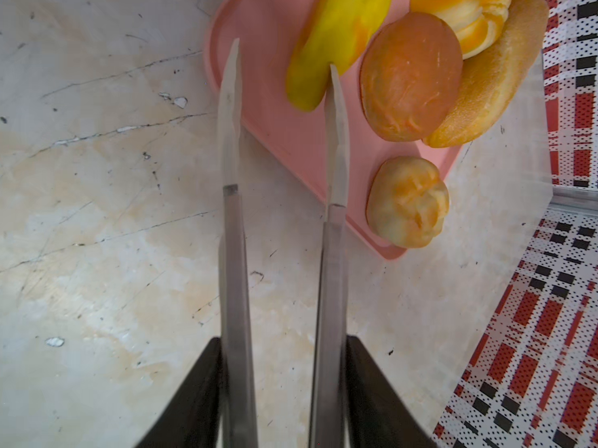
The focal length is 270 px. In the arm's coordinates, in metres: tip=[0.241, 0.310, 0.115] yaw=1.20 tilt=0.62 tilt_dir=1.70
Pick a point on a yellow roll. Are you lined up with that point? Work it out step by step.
Yellow roll: pixel (340, 26)
Where the gripper would land if lowered vertically: (193, 256)
Gap right in the image ≈ 0.084 m
Gap up in the image ≈ 0.134 m
Image right, in the arm's axes = (cos(yaw), sin(yaw)) = (cos(1.20), sin(1.20)) = (0.362, 0.932)
Image up, in the arm's axes = (-sin(yaw), cos(yaw)) = (-0.932, 0.362)
Move = gap right × image right + gap up × image up = 0.084 × (0.362, 0.932) + 0.134 × (-0.932, 0.362) = (-0.094, 0.127) m
Goal = tip + move = (0.241, 0.310) + (-0.094, 0.127) = (0.147, 0.437) m
Distance to move = √((-0.094)² + 0.127²) = 0.158 m
Lined up (within 0.02 m)? 0.158 ≥ 0.02, so no
